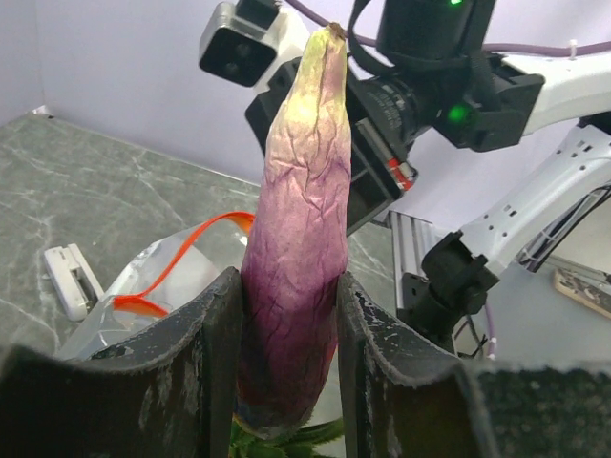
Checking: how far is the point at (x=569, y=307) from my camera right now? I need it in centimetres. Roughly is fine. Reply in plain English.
Roughly 75cm.
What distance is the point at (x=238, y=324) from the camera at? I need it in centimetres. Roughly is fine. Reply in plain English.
That's 13cm.
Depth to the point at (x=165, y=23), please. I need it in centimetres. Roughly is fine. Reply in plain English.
68cm or so.
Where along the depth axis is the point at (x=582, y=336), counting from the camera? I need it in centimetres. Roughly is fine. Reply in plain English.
Close to 69cm.
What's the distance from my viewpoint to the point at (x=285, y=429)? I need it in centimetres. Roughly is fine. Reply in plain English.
About 15cm from the camera.
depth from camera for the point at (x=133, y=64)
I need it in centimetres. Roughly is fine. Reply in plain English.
Somewhere near 73cm.
